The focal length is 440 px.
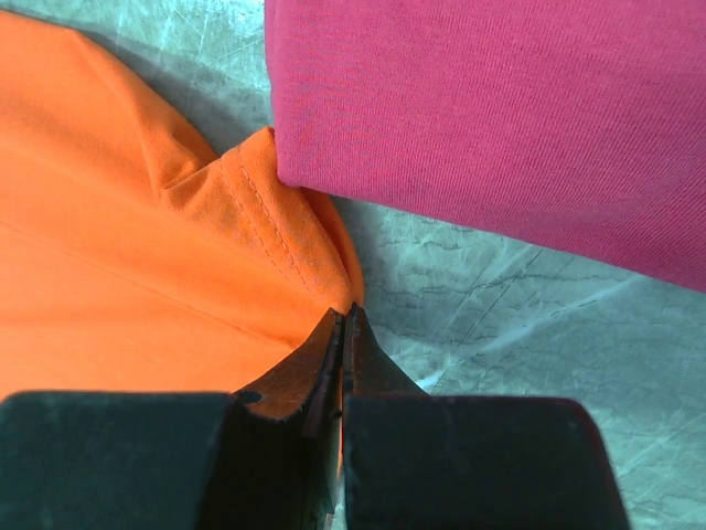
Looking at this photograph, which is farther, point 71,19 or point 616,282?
point 71,19

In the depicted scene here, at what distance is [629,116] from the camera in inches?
3.01

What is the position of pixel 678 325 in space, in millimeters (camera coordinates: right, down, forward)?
(88, 17, 119)

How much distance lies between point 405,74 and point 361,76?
0.40 inches

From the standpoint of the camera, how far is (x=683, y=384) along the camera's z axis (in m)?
0.126

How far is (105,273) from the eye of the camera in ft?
0.613

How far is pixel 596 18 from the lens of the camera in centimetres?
7.2

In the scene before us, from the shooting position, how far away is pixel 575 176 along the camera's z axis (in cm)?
8.7

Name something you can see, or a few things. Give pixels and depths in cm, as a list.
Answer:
- magenta t-shirt [496, 110]: 8.6 cm

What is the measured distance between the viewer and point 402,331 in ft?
0.503

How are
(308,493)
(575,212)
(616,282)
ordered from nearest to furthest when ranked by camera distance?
1. (308,493)
2. (575,212)
3. (616,282)

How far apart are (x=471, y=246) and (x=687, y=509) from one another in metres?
0.116

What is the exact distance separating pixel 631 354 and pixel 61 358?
0.266 meters

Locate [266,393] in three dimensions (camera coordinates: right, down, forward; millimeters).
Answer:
(-17, 23, 76)

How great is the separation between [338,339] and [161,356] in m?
0.127

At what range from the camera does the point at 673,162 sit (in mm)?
78

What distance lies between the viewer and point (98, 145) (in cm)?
15.4

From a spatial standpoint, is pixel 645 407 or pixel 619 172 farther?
pixel 645 407
